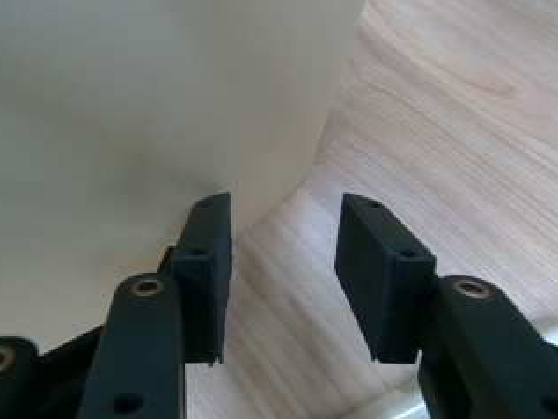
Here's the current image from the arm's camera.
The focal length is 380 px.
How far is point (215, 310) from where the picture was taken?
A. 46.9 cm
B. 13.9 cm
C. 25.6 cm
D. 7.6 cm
D
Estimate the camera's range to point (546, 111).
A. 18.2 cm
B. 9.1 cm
A
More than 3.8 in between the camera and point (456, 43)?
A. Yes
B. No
A
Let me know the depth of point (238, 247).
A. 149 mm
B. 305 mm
A
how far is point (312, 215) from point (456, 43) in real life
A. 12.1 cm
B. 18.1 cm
A
